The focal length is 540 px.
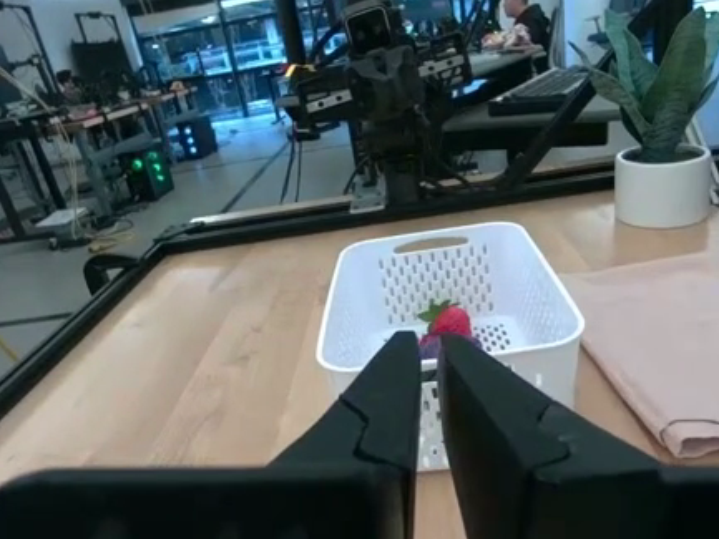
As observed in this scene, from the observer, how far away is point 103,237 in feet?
11.479

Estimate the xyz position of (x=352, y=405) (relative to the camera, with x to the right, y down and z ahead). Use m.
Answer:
(-0.001, 0.019, 0.074)

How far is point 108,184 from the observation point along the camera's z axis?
383.8 cm

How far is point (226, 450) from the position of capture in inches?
14.40

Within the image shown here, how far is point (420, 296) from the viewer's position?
17.70 inches

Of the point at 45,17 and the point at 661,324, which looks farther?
the point at 45,17

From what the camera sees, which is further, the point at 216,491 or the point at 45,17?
the point at 45,17

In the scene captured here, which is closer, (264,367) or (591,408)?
(591,408)

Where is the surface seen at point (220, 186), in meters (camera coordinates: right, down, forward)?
(-0.986, -0.589, 3.860)

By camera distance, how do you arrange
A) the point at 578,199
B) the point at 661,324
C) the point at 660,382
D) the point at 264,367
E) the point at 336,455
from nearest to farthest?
1. the point at 336,455
2. the point at 660,382
3. the point at 661,324
4. the point at 264,367
5. the point at 578,199

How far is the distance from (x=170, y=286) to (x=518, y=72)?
94.2cm

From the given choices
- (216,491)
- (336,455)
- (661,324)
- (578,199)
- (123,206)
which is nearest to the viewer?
(216,491)

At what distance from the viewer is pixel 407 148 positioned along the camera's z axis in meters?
0.716

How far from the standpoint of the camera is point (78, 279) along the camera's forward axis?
307.1 centimetres

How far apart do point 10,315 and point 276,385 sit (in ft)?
9.420

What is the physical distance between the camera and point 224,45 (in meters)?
4.277

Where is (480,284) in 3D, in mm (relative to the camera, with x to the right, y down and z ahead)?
(101, 12, 441)

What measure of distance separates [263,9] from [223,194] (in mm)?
1583

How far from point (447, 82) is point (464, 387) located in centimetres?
57.3

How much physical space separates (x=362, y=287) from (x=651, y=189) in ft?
1.112

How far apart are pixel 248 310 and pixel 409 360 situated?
0.486 m

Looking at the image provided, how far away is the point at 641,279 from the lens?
458 millimetres

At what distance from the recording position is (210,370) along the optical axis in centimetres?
46.6
